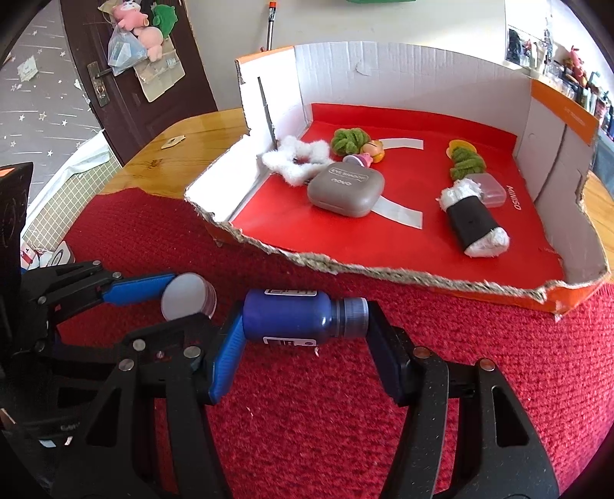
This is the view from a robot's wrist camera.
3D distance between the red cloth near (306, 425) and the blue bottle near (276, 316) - 6 centimeters
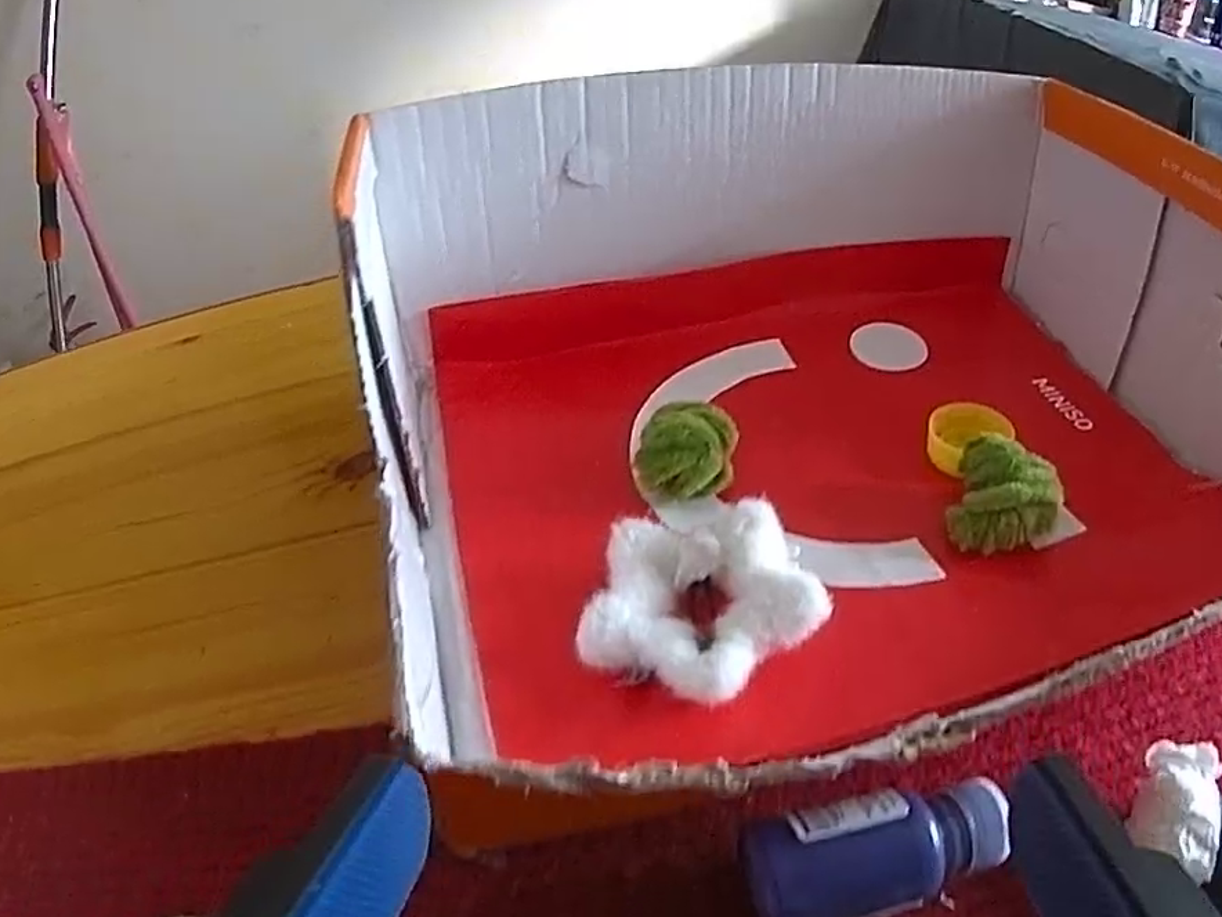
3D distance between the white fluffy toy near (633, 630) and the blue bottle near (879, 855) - 8 centimeters
